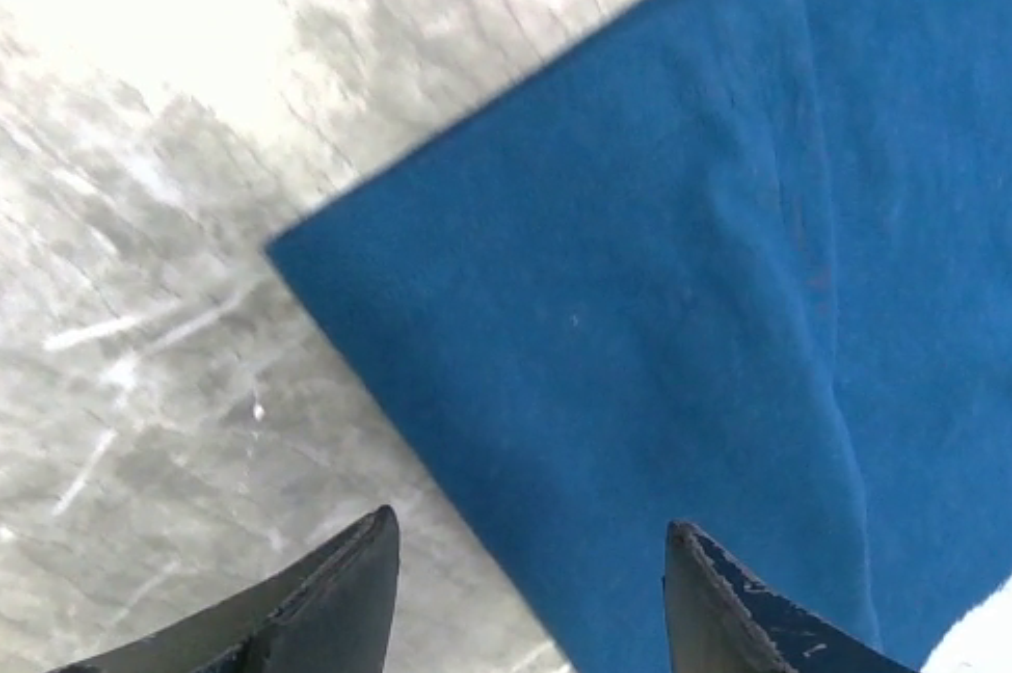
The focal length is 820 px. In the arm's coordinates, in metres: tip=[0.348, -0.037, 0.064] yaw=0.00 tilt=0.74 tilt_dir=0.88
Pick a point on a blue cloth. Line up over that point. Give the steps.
Blue cloth: at (836, 266)
Going straight down, the gripper lands at: (428, 452)
Error right in the picture ≈ 0.121 m
Error up in the picture ≈ 0.038 m
Picture right, in the arm's axes = (cos(yaw), sin(yaw)) = (cos(0.00), sin(0.00)) = (1.000, 0.000)
Picture up, in the arm's axes = (-sin(yaw), cos(yaw)) = (0.000, 1.000)
Move = error right × picture right + error up × picture up = 0.121 × (1.000, 0.000) + 0.038 × (0.000, 1.000) = (0.121, 0.038) m
Target = tip + move = (0.348, -0.037) + (0.121, 0.038) = (0.469, 0.001) m
Distance to move = √(0.121² + 0.038²) = 0.127 m
Lined up to begin with (within 0.02 m)? 0.127 ≥ 0.02, so no
